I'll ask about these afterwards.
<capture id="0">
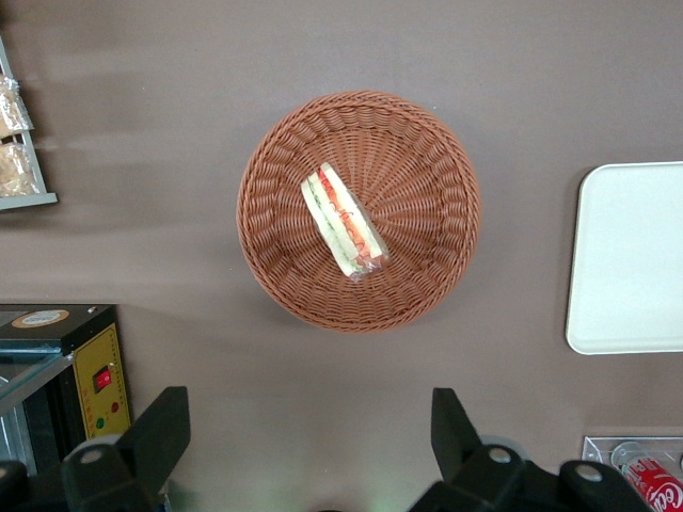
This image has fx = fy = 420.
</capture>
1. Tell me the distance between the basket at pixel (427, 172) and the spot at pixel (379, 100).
11.1 cm.
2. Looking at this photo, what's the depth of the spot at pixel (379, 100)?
46.2 cm.
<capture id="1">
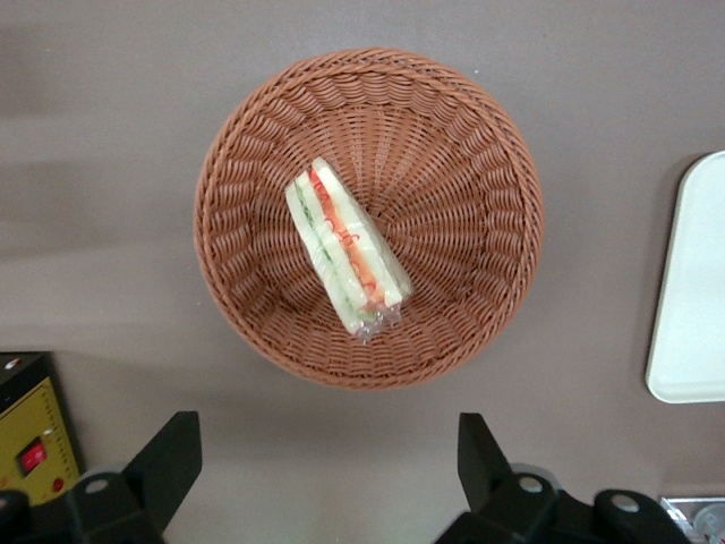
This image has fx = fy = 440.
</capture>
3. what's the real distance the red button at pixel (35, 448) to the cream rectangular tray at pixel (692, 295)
68.1 cm.
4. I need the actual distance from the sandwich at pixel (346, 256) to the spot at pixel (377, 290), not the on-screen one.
3.7 cm.
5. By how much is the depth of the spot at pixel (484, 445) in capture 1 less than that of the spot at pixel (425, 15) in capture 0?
36.8 cm.
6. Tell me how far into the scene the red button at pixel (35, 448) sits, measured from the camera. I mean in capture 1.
44.1 cm.
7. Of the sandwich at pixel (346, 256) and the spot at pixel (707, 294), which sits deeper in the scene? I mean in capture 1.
The spot at pixel (707, 294).
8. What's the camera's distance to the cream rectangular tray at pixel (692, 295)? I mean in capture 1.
44.1 cm.
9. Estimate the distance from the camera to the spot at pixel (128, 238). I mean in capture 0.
56.5 cm.
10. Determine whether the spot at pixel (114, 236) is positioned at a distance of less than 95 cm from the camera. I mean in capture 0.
Yes.
